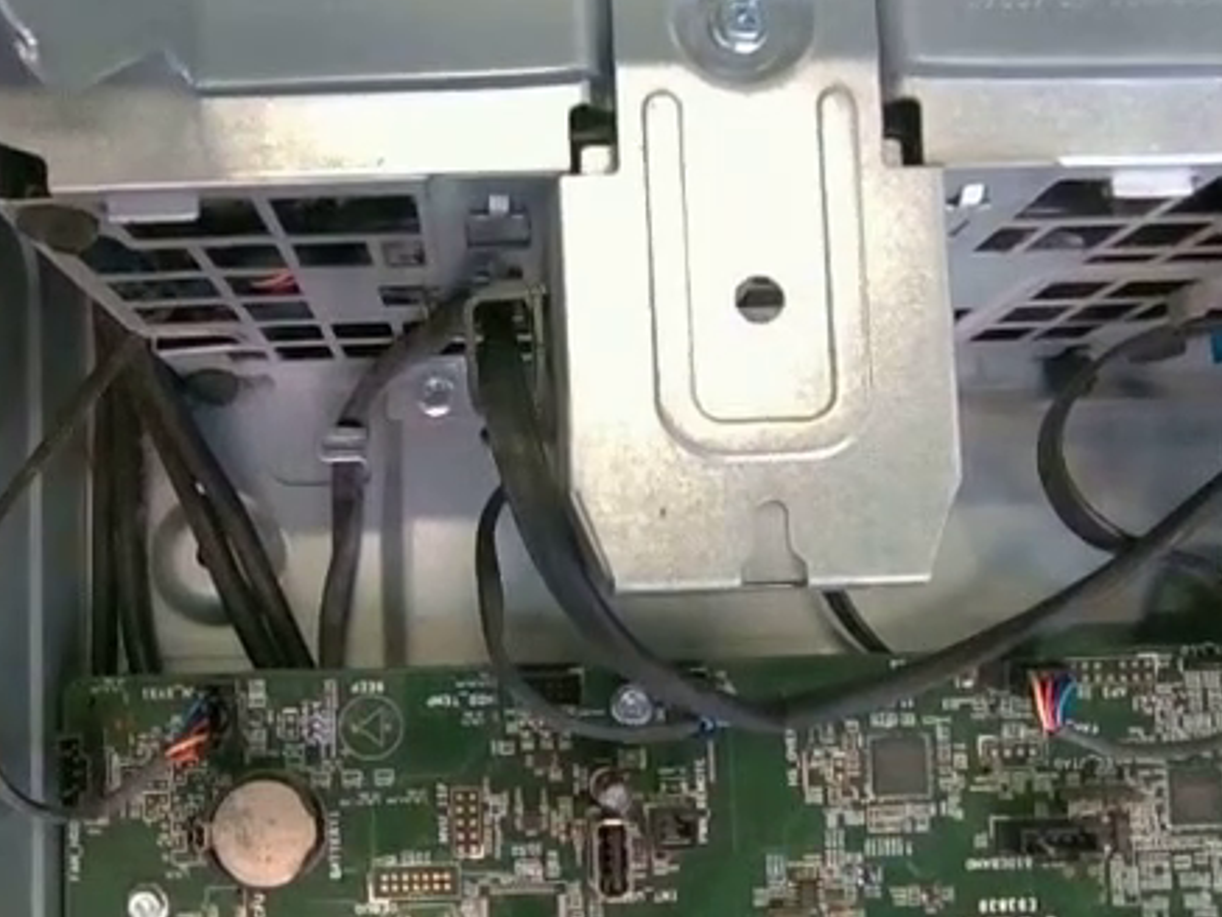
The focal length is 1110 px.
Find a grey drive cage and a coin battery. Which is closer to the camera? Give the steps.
Grey drive cage: pixel (756, 241), depth ≈ 13.8 cm
Coin battery: pixel (267, 826), depth ≈ 20.8 cm
Depths: 13.8 < 20.8
Answer: grey drive cage
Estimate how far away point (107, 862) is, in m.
0.214
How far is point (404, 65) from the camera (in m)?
0.140
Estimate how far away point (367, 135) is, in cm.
14.1
